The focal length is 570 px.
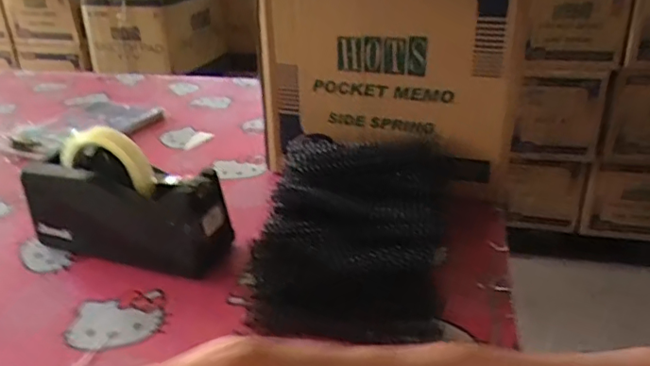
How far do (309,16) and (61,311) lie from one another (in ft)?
1.30

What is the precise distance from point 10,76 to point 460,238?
1.06 meters

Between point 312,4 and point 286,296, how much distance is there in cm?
33.1

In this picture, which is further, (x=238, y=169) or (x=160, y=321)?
(x=238, y=169)

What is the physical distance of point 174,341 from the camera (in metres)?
0.47

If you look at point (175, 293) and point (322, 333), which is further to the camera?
point (175, 293)

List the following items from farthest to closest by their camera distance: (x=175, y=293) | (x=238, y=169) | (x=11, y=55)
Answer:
(x=11, y=55) → (x=238, y=169) → (x=175, y=293)

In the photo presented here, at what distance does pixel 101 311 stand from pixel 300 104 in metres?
0.33

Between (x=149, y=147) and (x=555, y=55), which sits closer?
(x=149, y=147)

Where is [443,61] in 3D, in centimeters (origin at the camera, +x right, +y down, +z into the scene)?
(12.6, -12.9, 59.9)

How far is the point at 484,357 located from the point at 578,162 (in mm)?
1746

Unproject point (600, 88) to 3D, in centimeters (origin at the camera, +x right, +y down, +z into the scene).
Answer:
(82.5, -28.4, 169.2)

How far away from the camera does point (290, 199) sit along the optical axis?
22.30 inches

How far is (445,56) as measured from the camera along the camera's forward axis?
1.930ft

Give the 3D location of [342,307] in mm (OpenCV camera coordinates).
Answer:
(15, 106, 480)

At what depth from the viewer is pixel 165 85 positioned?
1143mm

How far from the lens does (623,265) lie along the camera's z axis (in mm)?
1900

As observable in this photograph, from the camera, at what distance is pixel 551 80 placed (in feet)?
5.47

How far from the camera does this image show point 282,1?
0.64 meters

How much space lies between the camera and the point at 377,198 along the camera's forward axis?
1.828 ft

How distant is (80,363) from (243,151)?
17.13 inches

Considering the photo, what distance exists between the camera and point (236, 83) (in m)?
1.12

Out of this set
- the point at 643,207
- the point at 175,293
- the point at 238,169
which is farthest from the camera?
the point at 643,207
